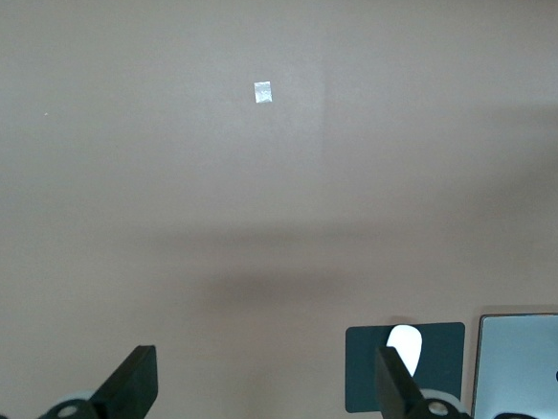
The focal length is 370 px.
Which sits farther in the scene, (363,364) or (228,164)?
(363,364)

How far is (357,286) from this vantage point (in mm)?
608

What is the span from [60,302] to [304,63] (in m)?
0.540

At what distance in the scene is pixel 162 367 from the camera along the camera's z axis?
627 millimetres

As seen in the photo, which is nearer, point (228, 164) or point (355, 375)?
point (228, 164)

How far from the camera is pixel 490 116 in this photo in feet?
1.857

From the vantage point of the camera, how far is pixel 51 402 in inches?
24.95

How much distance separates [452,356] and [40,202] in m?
0.721

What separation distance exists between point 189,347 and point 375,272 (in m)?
0.335

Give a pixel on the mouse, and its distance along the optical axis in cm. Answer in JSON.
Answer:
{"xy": [404, 344], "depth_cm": 61.0}

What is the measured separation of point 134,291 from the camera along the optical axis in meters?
0.605

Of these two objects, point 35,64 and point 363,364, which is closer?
point 35,64

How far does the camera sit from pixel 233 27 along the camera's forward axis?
21.35 inches

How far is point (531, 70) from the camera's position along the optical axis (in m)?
0.555

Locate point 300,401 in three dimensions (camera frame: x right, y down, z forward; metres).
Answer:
(0.037, 0.335, 0.640)

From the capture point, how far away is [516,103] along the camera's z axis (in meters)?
0.563

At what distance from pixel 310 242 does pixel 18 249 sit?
0.461 m

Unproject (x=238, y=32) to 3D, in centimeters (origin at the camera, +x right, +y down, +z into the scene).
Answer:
(-5.8, -25.8, 54.3)
